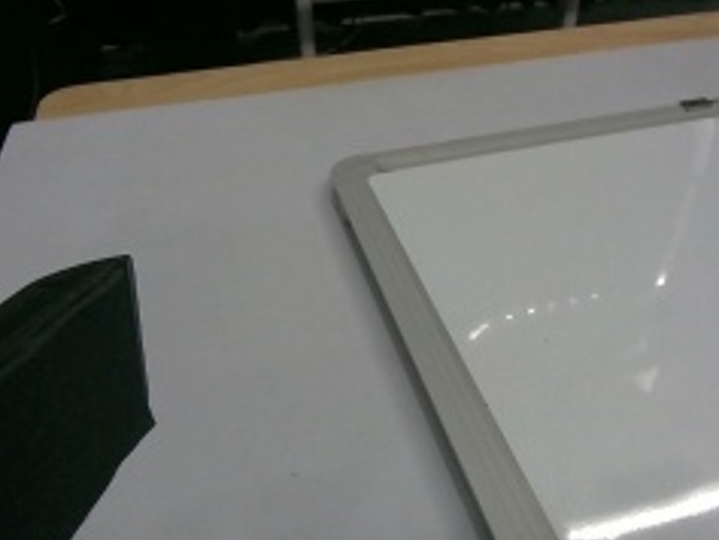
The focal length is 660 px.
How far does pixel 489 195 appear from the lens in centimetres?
30.8

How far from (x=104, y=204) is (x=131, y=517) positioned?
7.04 inches

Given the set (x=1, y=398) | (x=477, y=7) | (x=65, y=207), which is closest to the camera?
(x=1, y=398)

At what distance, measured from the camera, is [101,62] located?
1.849 meters

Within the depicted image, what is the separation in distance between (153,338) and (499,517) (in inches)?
5.87

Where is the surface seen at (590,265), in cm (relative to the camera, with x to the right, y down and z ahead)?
(9.6, -0.2, 26.7)

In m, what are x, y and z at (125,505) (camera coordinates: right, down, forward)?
(-0.071, 0.072, 0.207)

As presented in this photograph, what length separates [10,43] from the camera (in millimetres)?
1153

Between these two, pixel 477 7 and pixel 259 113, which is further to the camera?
pixel 477 7

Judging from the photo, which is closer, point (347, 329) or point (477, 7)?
point (347, 329)

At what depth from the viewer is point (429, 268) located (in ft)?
0.888

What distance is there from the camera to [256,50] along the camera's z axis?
1.808 metres

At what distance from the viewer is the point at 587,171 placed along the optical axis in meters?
0.319

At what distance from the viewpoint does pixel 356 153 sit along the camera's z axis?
36.2cm

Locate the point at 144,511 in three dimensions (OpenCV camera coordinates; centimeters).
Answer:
(-6.5, 7.3, 20.6)

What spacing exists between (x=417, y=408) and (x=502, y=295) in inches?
2.31

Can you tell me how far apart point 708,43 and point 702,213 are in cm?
24.4

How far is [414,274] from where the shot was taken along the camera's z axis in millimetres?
265

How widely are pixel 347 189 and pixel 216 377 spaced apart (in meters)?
0.113

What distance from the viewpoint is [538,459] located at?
201 mm

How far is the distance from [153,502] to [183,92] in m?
0.330

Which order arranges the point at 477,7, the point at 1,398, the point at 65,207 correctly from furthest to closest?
the point at 477,7 → the point at 65,207 → the point at 1,398

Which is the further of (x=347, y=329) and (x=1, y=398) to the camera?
(x=347, y=329)
